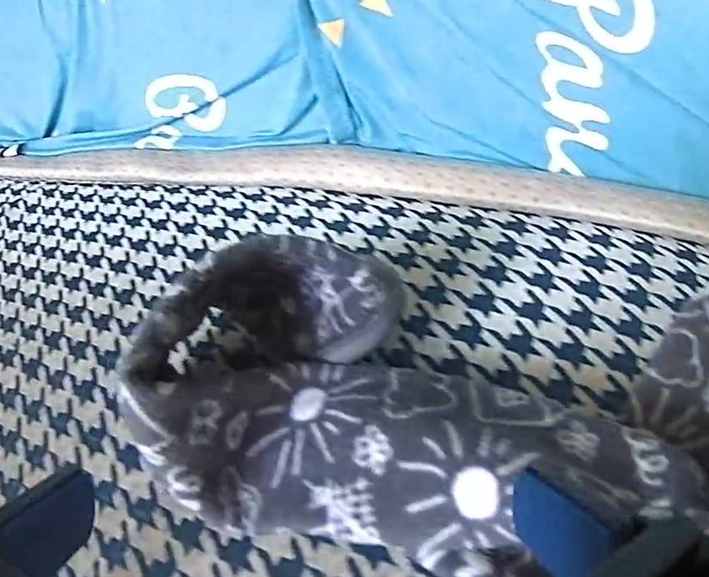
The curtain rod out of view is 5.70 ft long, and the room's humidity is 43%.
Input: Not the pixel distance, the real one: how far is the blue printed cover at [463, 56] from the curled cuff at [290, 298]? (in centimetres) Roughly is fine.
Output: 20
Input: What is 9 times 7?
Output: 9 times 7 is 63.
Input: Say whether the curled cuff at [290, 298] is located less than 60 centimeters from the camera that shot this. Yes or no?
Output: yes
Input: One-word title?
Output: Fabrics
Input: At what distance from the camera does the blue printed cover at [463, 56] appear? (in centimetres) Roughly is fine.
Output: 37
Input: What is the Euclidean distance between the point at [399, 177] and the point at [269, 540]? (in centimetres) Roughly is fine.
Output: 23
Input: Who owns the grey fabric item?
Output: Can't tell from the photo.
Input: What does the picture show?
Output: A soft grey fabric item with white doodles of suns and flowers lies on a houndstooth surface, with blue printed fabric behind it and dark gripper fingers in front.
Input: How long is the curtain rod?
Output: The curtain rod is 5.70 ft long.
